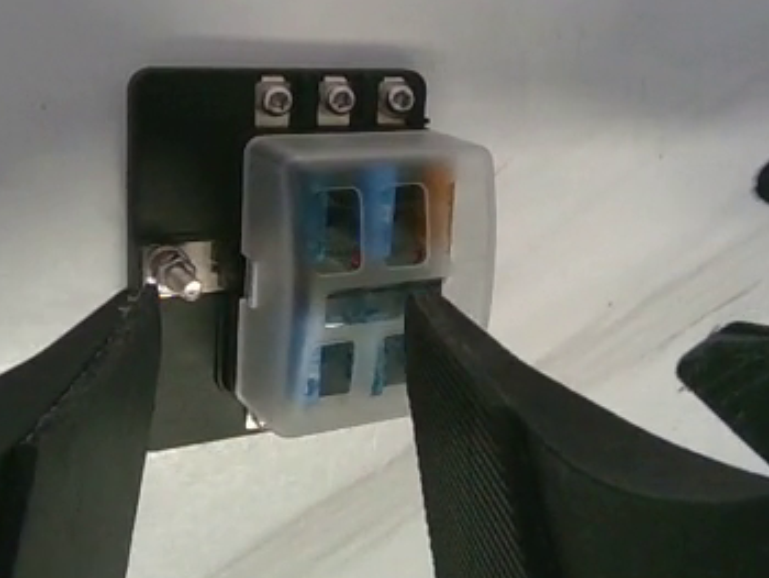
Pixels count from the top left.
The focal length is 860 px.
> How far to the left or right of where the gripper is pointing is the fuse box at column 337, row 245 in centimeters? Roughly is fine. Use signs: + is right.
+2
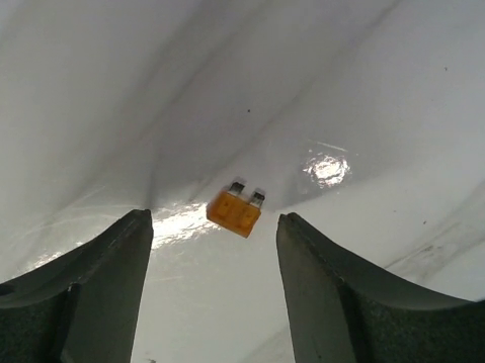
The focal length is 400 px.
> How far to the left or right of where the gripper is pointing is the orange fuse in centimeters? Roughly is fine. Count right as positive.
+1
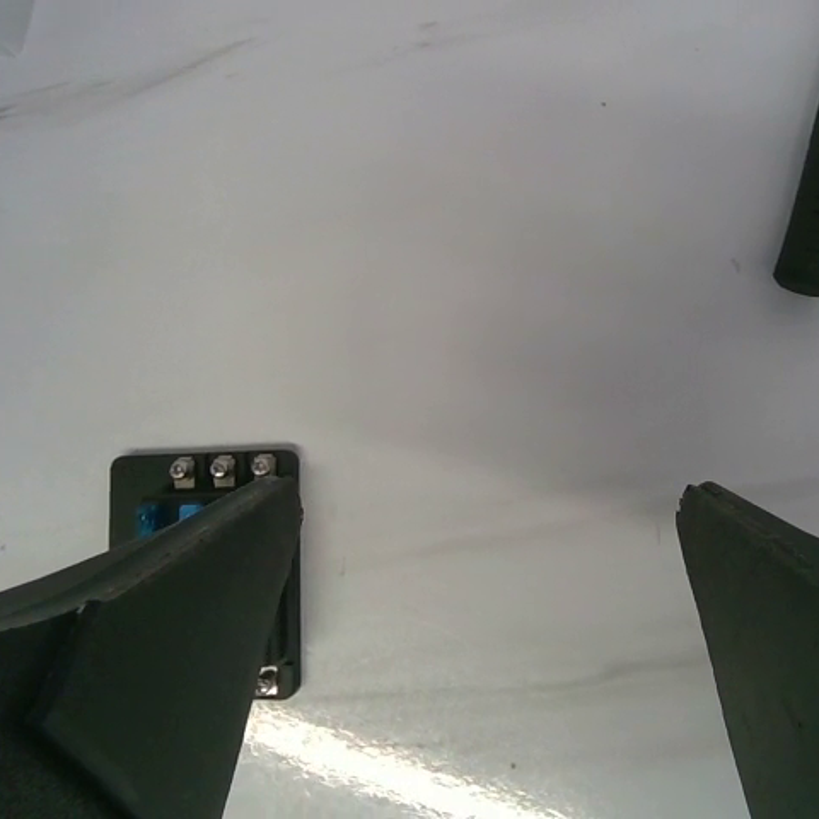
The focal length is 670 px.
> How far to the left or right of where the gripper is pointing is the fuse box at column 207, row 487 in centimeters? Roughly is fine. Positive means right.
-10
